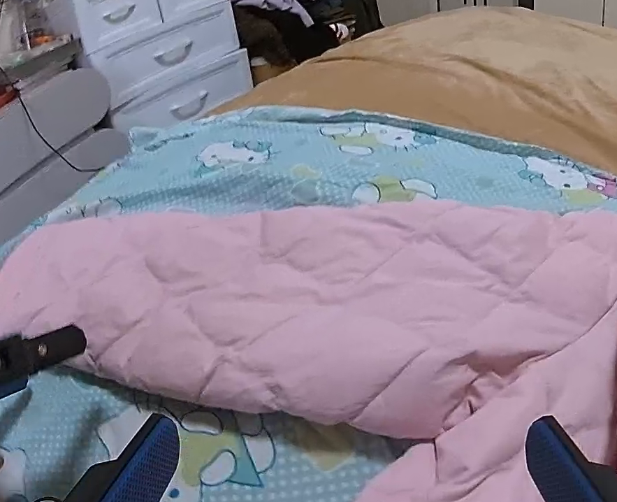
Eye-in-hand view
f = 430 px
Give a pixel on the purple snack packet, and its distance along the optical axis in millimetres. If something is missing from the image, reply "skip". skip
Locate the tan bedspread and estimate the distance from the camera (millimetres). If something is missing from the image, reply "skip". (x=566, y=79), 612 mm
